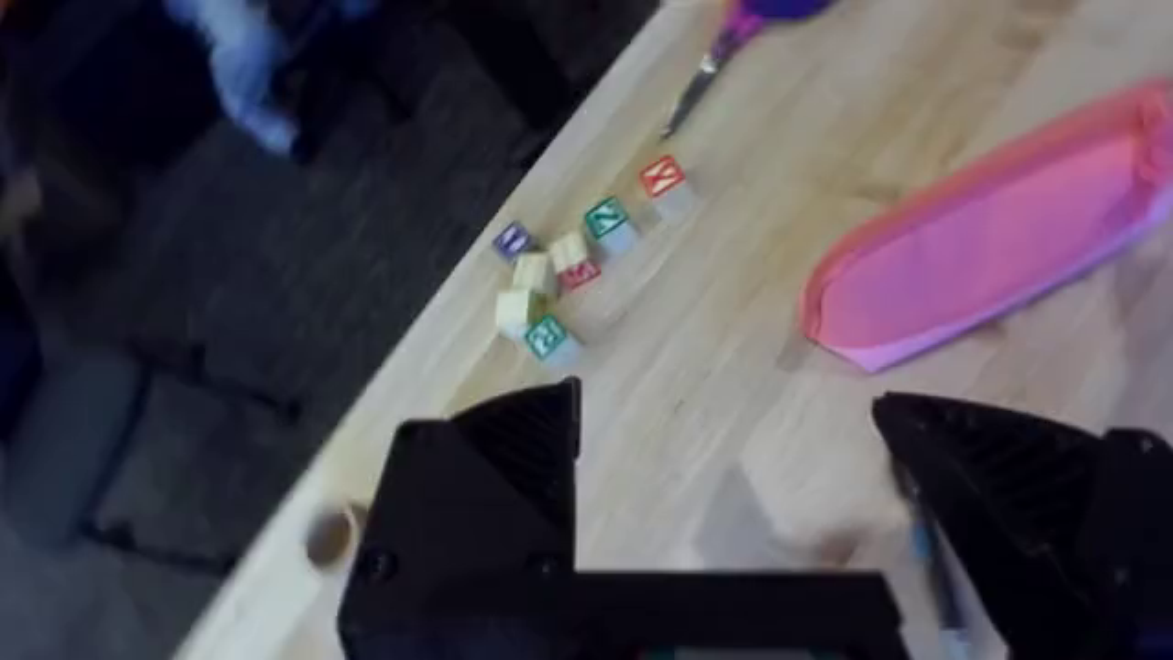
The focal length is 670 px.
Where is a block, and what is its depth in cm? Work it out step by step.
Location: (519, 303)
Edges: (519, 290), (519, 340)
Apparent span = 340 − 290 = 50 px
True span ≈ 4.1 cm
Distance = focal length × true span ÷ apparent span = 670 × 4.1 ÷ 50 = 54.9 cm
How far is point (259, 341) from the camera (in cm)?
212.0
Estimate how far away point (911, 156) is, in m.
0.47
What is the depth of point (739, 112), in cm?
55.1
